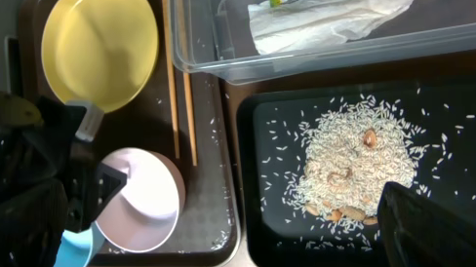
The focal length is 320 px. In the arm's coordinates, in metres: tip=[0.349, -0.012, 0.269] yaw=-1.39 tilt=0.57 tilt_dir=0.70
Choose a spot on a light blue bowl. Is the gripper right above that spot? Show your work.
Light blue bowl: at (81, 245)
Going straight down, the gripper lands at: (293, 138)
Error right in the picture ~ -0.282 m
Error up in the picture ~ -0.153 m
Picture right, in the arm's axes = (cos(yaw), sin(yaw)) = (cos(-1.39), sin(-1.39)) = (0.180, -0.984)
Picture up, in the arm's axes = (-sin(yaw), cos(yaw)) = (0.984, 0.180)
Move = error right * picture right + error up * picture up = -0.282 * (0.180, -0.984) + (-0.153) * (0.984, 0.180) = (-0.201, 0.250) m
New position = tip + move = (0.349, -0.012) + (-0.201, 0.250) = (0.148, 0.238) m
Length of the move = sqrt((-0.201)**2 + 0.250**2) = 0.321 m
Lined up (within 0.02 m)? 0.321 >= 0.02, so no
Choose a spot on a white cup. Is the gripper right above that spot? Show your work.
White cup: at (138, 219)
Going straight down, the gripper lands at: (293, 138)
Error right in the picture ~ -0.188 m
Error up in the picture ~ -0.105 m
Picture right, in the arm's axes = (cos(yaw), sin(yaw)) = (cos(-1.39), sin(-1.39)) = (0.180, -0.984)
Picture up, in the arm's axes = (-sin(yaw), cos(yaw)) = (0.984, 0.180)
Move = error right * picture right + error up * picture up = -0.188 * (0.180, -0.984) + (-0.105) * (0.984, 0.180) = (-0.137, 0.166) m
New position = tip + move = (0.349, -0.012) + (-0.137, 0.166) = (0.212, 0.154) m
Length of the move = sqrt((-0.137)**2 + 0.166**2) = 0.215 m
Lined up (within 0.02 m)? 0.215 >= 0.02, so no
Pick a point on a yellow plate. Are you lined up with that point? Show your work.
Yellow plate: at (100, 34)
Going straight down, the gripper lands at: (293, 138)
Error right in the picture ~ -0.260 m
Error up in the picture ~ 0.136 m
Picture right, in the arm's axes = (cos(yaw), sin(yaw)) = (cos(-1.39), sin(-1.39)) = (0.180, -0.984)
Picture up, in the arm's axes = (-sin(yaw), cos(yaw)) = (0.984, 0.180)
Move = error right * picture right + error up * picture up = -0.260 * (0.180, -0.984) + 0.136 * (0.984, 0.180) = (0.087, 0.280) m
New position = tip + move = (0.349, -0.012) + (0.087, 0.280) = (0.436, 0.268) m
Length of the move = sqrt(0.087**2 + 0.280**2) = 0.293 m
Lined up (within 0.02 m)? 0.293 >= 0.02, so no
